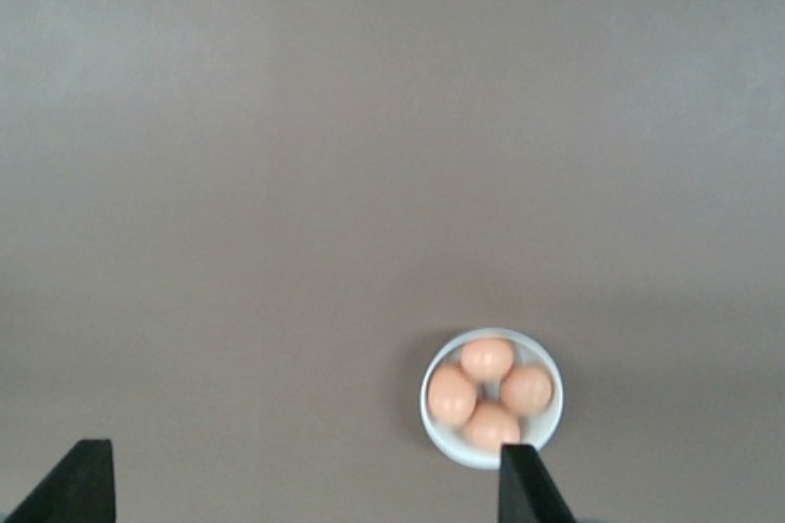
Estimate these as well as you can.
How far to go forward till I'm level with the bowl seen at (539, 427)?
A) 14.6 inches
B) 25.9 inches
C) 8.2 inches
A) 14.6 inches
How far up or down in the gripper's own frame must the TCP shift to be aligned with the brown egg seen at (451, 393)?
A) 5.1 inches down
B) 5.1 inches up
A) 5.1 inches down
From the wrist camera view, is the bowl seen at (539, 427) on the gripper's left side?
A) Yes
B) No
B) No
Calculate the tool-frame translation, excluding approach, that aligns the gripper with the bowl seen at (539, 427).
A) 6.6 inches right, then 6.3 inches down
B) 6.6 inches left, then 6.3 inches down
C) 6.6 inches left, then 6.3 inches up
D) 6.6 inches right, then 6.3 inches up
A) 6.6 inches right, then 6.3 inches down
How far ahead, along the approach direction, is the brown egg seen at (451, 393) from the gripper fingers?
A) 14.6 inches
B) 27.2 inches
A) 14.6 inches
